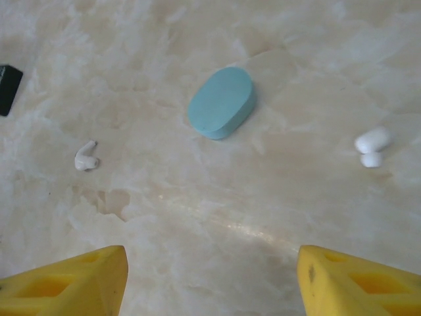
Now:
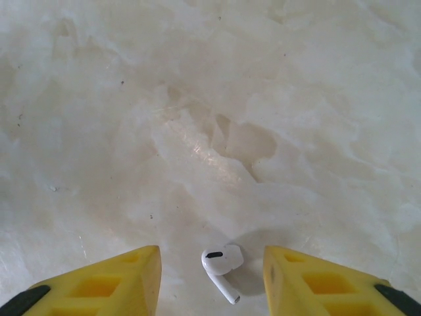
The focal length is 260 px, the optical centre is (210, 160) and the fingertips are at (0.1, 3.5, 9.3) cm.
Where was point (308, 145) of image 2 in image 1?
[145, 189]
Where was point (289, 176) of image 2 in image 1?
[140, 211]
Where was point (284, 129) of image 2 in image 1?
[131, 185]
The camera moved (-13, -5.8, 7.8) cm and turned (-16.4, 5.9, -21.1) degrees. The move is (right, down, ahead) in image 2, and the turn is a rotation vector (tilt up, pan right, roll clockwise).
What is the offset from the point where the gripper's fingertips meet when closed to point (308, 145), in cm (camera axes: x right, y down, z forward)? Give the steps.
In image 1: (145, 189)
Lens distortion: small
With the camera's turn undone = (145, 189) rotated by (16.4, -5.9, 21.1) degrees = (122, 83)
Parallax in x = 122 - 308 = -186 px
Pixels from centre = 122 - 210 = -88 px
Depth = (focal length · move right - pixels from centre · move ahead) / parallax = (260 · (-13) - (-88) · 7.8) / (-186) = (-3380 - (-686.4)) / (-186) = -2693.6 / (-186) = 14.5 cm
Right of the camera = (x - centre x) · depth / focal length = (308 - 210) · 14.5 / 260 = 5.5 cm
Down from the camera = (y - centre y) · depth / focal length = (145 - 160) · 14.5 / 260 = -0.8 cm
From the fingertips = (right, down, depth) - fingertips = (5.5, -0.8, 14.5) - (0.1, 3.5, 9.3) = (5.4, -4.3, 5.2) cm
Is that point where the fingertips would close? no
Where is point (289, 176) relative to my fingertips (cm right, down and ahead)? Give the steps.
In image 1: (140, 211)
Lens distortion: small
With the camera's turn undone = (140, 211) rotated by (16.4, -5.9, 21.1) degrees = (110, 103)
Parallax in x = 110 - 289 = -179 px
Pixels from centre = 110 - 210 = -100 px
Depth = (focal length · move right - pixels from centre · move ahead) / parallax = (260 · (-13) - (-100) · 7.8) / (-179) = (-3380 - (-780)) / (-179) = -2600 / (-179) = 14.5 cm
Right of the camera = (x - centre x) · depth / focal length = (289 - 210) · 14.5 / 260 = 4.4 cm
Down from the camera = (y - centre y) · depth / focal length = (176 - 160) · 14.5 / 260 = 0.9 cm
From the fingertips = (right, down, depth) - fingertips = (4.4, 0.9, 14.5) - (0.1, 3.5, 9.3) = (4.3, -2.6, 5.2) cm
Is that point where the fingertips would close? no
